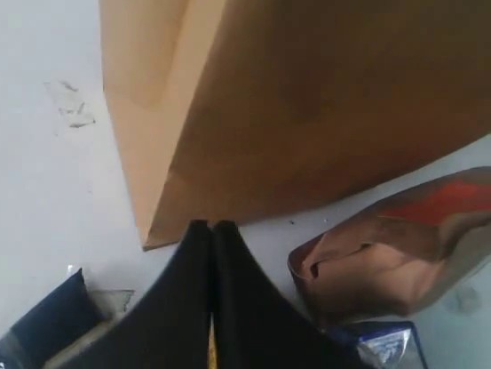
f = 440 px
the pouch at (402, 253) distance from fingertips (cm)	14
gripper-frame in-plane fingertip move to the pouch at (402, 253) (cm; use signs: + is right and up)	10, -6
